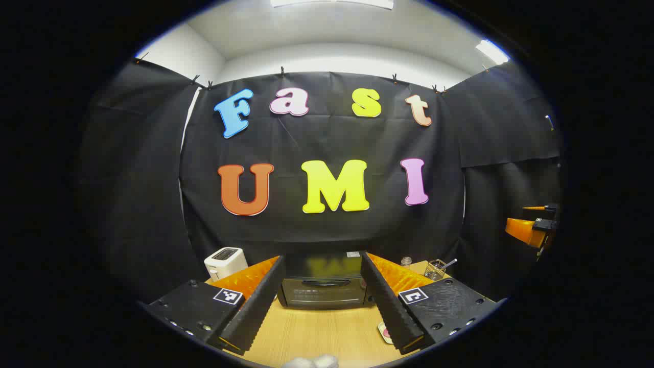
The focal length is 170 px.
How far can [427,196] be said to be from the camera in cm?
76.8

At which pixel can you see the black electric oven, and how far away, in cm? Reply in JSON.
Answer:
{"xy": [322, 286], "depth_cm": 38.1}

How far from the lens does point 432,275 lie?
45.0cm

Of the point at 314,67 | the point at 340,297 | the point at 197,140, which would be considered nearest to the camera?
the point at 340,297

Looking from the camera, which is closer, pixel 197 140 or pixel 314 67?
pixel 197 140

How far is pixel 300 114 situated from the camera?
0.769 metres

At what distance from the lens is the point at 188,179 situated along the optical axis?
0.636m

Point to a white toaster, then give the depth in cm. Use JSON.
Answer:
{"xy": [224, 261], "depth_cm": 45.5}

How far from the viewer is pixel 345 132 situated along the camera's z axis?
0.780 meters

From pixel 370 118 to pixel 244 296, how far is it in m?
0.924

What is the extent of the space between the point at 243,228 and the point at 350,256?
51.8 centimetres

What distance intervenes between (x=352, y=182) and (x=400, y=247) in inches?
18.84

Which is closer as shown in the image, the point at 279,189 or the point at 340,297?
the point at 340,297

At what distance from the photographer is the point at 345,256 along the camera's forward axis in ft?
1.651

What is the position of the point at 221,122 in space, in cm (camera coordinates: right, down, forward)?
(-58.6, -41.9, 71.4)

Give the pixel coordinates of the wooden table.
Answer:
[316,332]

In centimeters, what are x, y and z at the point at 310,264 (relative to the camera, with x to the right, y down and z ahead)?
(-4.5, 27.1, 45.7)

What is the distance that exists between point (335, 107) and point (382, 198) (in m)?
0.595

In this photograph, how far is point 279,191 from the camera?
2.431 feet

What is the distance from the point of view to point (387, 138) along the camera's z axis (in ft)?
2.569
